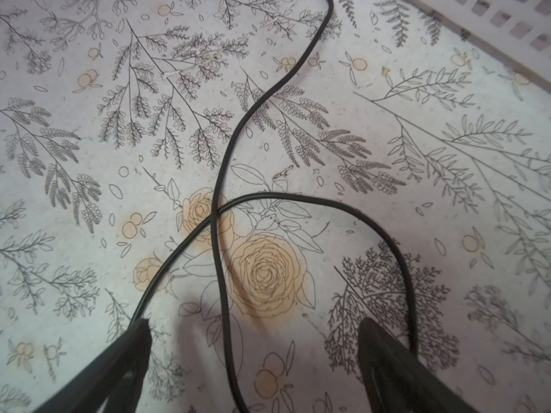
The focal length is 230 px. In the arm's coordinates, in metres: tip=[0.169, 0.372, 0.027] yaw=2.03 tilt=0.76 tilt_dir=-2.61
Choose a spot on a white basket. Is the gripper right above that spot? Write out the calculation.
White basket: at (519, 26)
Going straight down, the gripper lands at: (254, 325)
Gap right in the image ≈ 0.130 m
Gap up in the image ≈ 0.127 m
Image right, in the arm's axes = (cos(yaw), sin(yaw)) = (cos(2.03), sin(2.03)) = (-0.443, 0.896)
Image up, in the arm's axes = (-sin(yaw), cos(yaw)) = (-0.896, -0.443)
Move = gap right · image right + gap up · image up = 0.130 · (-0.443, 0.896) + 0.127 · (-0.896, -0.443) = (-0.171, 0.060) m
New position = tip + move = (0.169, 0.372) + (-0.171, 0.060) = (-0.002, 0.432) m
Distance to move = √((-0.171)² + 0.060²) = 0.181 m
Lined up (within 0.02 m)? 0.181 ≥ 0.02, so no
